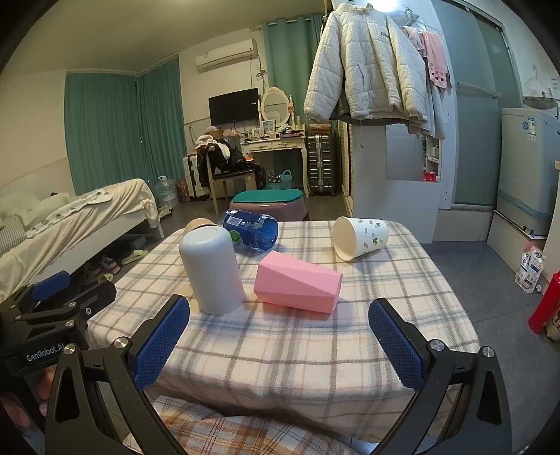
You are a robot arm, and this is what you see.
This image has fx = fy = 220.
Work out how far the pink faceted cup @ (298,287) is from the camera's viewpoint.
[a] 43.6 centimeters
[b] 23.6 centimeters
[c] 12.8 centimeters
b
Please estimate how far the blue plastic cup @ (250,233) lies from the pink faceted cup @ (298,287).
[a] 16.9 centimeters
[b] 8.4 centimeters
a
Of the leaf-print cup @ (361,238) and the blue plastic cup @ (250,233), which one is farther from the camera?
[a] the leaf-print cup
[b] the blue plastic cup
b
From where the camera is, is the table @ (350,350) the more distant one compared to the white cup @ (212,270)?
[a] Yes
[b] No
b
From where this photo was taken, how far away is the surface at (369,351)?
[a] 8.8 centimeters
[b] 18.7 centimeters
b
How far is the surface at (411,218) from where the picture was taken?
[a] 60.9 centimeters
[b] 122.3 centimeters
b
